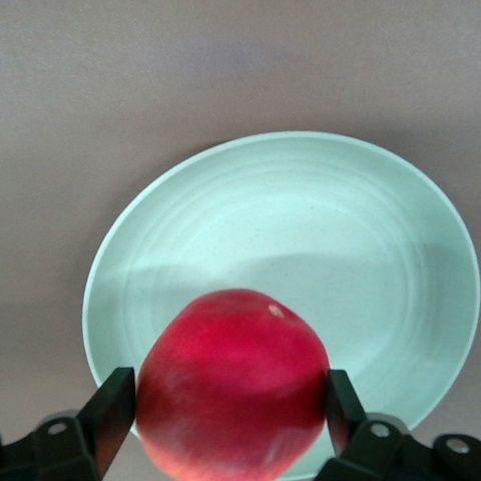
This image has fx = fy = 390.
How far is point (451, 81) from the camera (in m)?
0.21
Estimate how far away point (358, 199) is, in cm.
21.8
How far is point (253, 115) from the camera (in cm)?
20.6
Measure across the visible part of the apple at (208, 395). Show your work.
Actual size ≈ 7.6 cm
Edges: (136, 416), (329, 362)
Size in the image = √((329 − 136)² + (416 − 362)²) = 200 px
